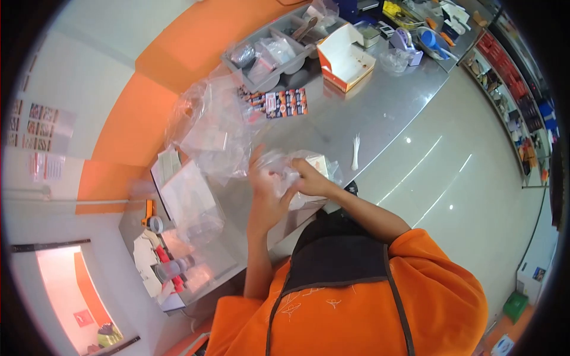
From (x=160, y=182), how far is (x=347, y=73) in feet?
3.090

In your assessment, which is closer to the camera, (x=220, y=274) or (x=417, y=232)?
(x=417, y=232)

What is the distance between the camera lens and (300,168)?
372 millimetres

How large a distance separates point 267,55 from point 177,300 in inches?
47.50

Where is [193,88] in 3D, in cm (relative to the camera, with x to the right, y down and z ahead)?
(-36.6, -38.6, 59.6)

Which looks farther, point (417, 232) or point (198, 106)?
point (198, 106)

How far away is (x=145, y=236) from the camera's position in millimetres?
732

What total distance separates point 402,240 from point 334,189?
18.7 centimetres

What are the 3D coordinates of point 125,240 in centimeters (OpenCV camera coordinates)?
(-103.1, 36.4, 80.8)

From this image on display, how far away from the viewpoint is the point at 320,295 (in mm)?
221

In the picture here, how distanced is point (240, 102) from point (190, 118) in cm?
24.8

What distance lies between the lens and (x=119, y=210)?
87.2 centimetres

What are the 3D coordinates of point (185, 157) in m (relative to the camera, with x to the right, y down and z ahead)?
(-0.422, -0.114, 0.689)

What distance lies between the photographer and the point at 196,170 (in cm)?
65.6

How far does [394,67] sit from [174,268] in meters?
1.222

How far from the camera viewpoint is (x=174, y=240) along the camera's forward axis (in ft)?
2.368

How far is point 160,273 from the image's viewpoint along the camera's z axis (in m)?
0.585

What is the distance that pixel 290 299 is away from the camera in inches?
9.29

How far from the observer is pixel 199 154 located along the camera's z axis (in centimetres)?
65.5

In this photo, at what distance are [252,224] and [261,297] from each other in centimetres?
17.5

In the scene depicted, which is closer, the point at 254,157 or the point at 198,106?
the point at 254,157
